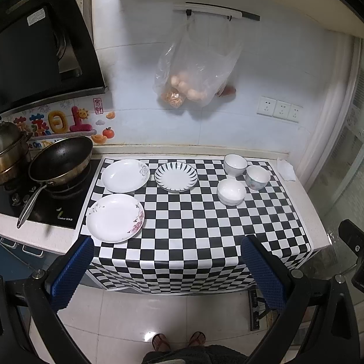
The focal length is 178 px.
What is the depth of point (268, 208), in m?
0.621
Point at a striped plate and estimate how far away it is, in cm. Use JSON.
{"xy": [176, 177], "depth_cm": 75.3}
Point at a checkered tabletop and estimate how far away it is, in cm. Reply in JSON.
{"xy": [195, 233], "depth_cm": 55.7}
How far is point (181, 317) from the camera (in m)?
0.913
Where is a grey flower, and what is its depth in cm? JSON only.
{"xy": [125, 176], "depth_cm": 75.4}
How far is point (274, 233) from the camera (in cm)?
53.7
